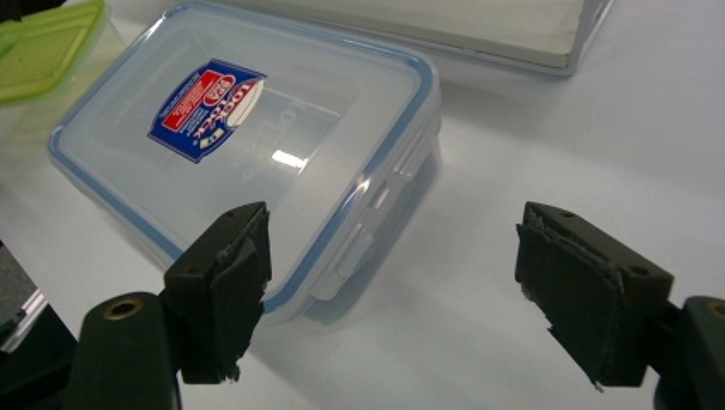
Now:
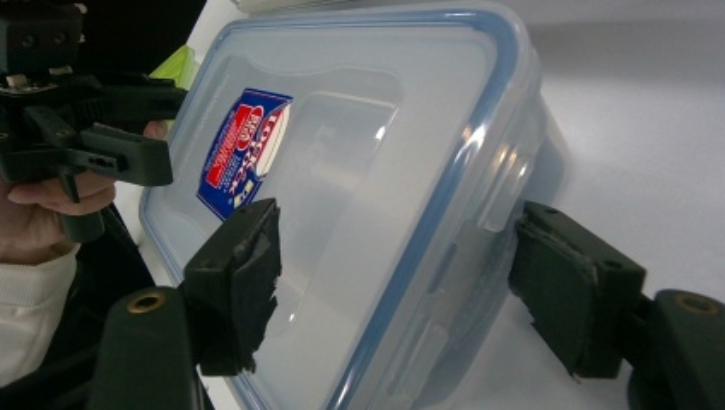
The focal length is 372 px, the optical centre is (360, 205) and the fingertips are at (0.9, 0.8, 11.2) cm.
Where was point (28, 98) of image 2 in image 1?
out of view
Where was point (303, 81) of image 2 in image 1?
[275, 67]
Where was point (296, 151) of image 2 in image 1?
[266, 116]
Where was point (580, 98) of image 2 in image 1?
[451, 127]
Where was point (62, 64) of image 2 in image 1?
out of view
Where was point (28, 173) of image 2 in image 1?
out of view
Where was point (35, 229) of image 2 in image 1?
out of view
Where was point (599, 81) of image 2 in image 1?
[463, 119]
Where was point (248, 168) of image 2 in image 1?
[218, 119]
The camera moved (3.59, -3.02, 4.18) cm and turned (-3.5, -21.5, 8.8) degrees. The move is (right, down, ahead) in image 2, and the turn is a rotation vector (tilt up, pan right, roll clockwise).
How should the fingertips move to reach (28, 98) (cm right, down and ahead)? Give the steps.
In image 1: out of view, so can't triangulate
Depth by eye ≈ 19.7 cm
Right of the camera ≈ -17.8 cm
Down from the camera ≈ -5.8 cm
Offset = (right, down, depth) - fingertips = (-17.8, -5.8, 19.7) - (0.9, 0.8, 11.2) = (-18.7, -6.6, 8.5) cm
Between the fingers? no
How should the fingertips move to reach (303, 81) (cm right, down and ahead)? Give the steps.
In image 1: (275, 67)
Lens distortion: small
Corrected for the turn = (275, 67) rotated by (3.5, 21.5, -8.8) degrees = (394, 48)
Parallax in x = 394 - 303 = 91 px
Pixels from centre = 394 - 360 = 34 px
Depth = (focal length · move right - pixels from centre · move ahead) / parallax = (372 · 3.59 - 34 · 4.18) / 91 = (1335.48 - 142.12) / 91 = 1193.36 / 91 = 13.1 cm
Right of the camera = (x - centre x) · depth / focal length = (303 - 360) · 13.1 / 372 = -2.0 cm
Down from the camera = (y - centre y) · depth / focal length = (81 - 205) · 13.1 / 372 = -4.4 cm
Offset = (right, down, depth) - fingertips = (-2.0, -4.4, 13.1) - (0.9, 0.8, 11.2) = (-2.9, -5.2, 1.9) cm
Between the fingers? no
